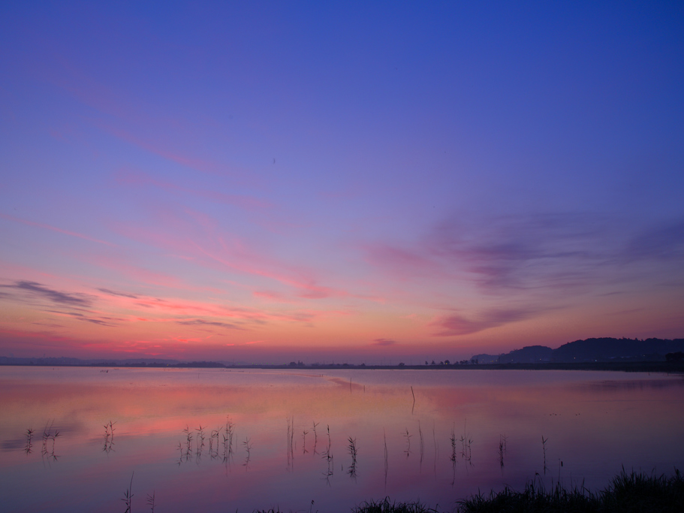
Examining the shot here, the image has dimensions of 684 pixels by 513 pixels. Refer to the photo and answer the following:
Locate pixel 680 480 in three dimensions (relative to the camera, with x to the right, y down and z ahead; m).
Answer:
(9.20, 6.11, 11.32)

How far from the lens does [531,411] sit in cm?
3259

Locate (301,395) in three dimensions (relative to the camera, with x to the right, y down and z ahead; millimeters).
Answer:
(-4792, 16310, 47221)

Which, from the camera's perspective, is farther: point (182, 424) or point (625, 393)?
point (625, 393)

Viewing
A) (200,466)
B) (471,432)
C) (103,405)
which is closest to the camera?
(200,466)

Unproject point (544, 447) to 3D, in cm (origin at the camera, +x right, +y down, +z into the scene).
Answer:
(982, 931, 2000)

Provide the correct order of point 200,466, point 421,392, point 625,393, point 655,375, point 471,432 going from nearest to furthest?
point 200,466
point 471,432
point 625,393
point 421,392
point 655,375

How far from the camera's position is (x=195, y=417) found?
96.1 feet

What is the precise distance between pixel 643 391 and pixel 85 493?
5280 cm

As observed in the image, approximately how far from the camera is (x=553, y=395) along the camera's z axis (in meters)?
46.3

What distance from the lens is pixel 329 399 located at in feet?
141

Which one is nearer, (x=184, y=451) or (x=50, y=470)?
(x=50, y=470)

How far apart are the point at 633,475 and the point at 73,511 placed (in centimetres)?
1686

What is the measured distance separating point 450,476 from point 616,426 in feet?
49.4

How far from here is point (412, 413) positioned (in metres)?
31.7

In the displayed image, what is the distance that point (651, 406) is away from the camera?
32816 mm

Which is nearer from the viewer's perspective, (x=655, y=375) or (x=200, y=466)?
(x=200, y=466)

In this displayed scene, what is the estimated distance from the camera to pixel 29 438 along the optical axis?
21.3 meters

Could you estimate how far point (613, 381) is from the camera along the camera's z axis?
6441 cm

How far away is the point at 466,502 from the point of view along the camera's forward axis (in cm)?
1107

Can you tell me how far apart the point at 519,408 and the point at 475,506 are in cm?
2734

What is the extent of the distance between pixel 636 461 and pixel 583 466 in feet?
7.98

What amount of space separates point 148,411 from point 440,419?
75.4 feet
